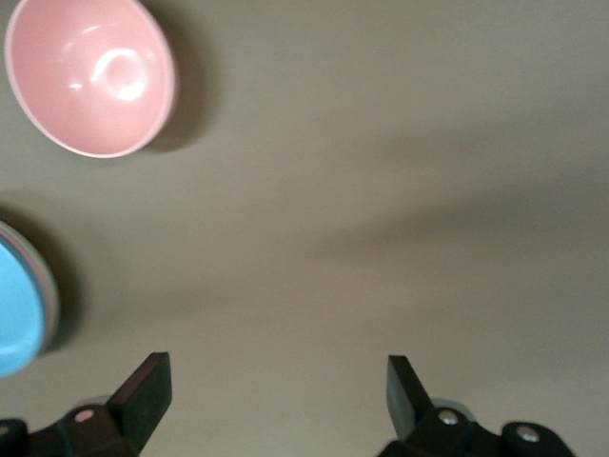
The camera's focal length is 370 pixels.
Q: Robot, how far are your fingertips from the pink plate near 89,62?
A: 34.3 cm
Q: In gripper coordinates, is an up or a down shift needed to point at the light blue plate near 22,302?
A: down
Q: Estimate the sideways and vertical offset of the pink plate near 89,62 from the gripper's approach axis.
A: 19.2 cm to the left, 19.6 cm up
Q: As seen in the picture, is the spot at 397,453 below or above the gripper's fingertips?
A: below
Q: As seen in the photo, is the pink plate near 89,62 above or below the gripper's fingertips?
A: above
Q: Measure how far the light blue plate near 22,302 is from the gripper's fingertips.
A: 36.6 cm
